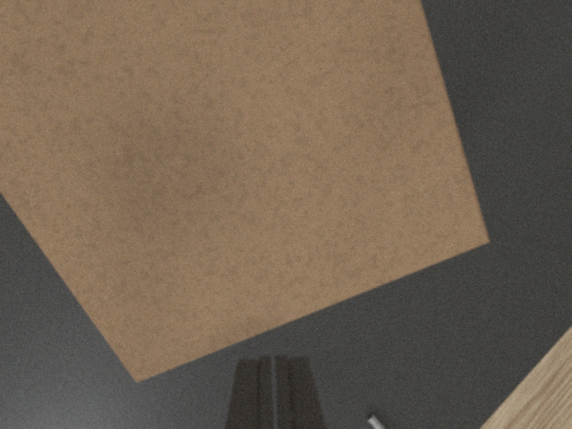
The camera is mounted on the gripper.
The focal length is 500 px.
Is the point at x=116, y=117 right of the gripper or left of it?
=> Should be left.
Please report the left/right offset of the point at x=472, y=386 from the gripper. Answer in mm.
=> 81 mm right or so.
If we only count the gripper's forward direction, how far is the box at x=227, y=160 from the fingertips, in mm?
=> Estimated 28 mm.
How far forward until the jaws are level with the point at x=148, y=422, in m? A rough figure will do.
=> Approximately 0.07 m.
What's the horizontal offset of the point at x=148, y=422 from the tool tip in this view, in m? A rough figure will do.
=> Roughly 0.05 m left.
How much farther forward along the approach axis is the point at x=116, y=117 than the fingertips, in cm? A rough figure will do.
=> The point at x=116, y=117: 3 cm.
